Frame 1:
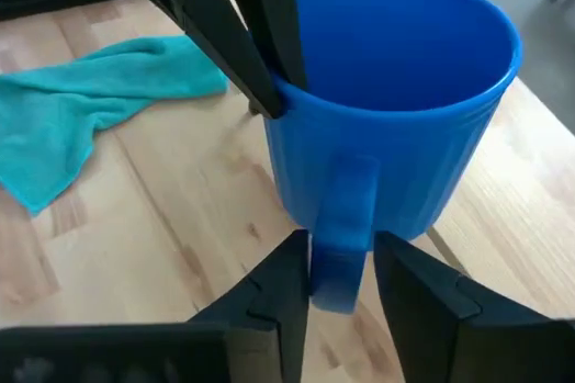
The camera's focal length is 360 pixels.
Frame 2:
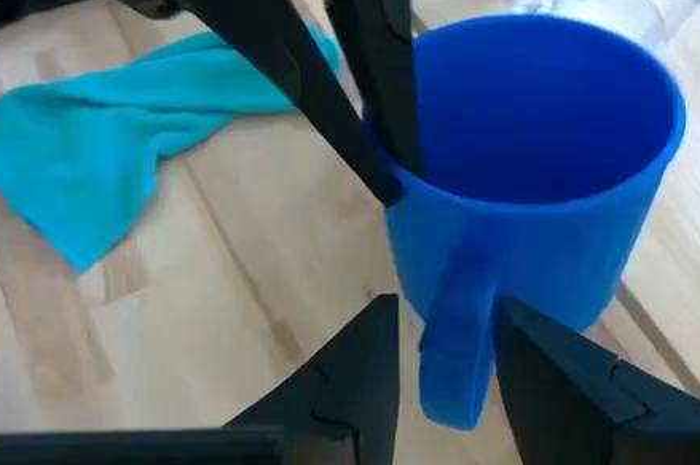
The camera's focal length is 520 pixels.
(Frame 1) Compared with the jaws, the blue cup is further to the right in the image.
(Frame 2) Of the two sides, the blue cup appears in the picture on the right.
